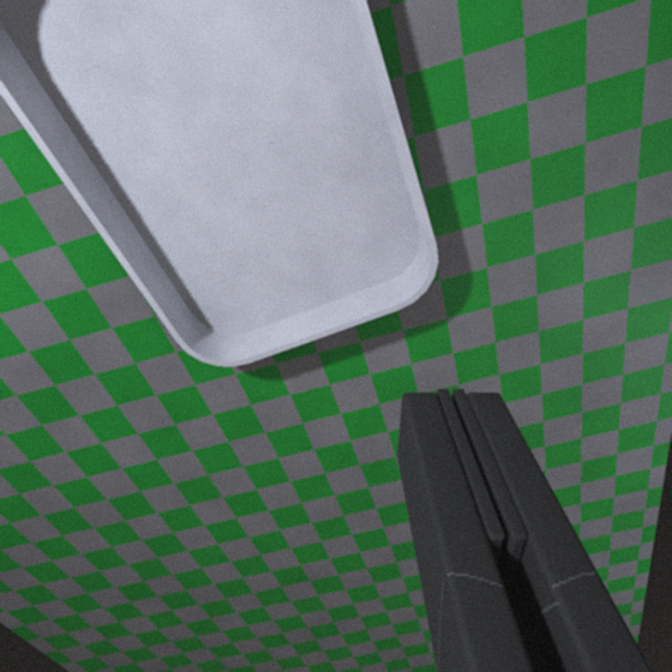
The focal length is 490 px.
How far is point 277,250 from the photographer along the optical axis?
0.32 meters

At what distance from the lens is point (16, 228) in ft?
1.00

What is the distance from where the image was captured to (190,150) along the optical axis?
11.14 inches

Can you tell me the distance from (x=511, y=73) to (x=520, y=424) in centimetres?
27.9

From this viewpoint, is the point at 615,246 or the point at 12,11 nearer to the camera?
the point at 12,11

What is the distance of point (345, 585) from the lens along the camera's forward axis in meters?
0.56

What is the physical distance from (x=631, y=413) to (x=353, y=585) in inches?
13.63

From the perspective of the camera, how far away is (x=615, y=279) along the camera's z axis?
35.3 centimetres

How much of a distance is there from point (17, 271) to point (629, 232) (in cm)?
40.7

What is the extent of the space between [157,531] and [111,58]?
40.9cm

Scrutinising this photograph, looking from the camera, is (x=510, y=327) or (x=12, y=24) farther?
(x=510, y=327)

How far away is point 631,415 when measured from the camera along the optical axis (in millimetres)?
432

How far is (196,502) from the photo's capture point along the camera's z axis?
462 mm

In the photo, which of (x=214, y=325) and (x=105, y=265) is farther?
(x=214, y=325)

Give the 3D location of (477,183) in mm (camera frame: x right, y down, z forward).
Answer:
(88, -95, 307)

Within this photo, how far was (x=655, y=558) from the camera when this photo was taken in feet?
5.87

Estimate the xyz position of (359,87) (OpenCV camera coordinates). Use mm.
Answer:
(13, -137, 270)
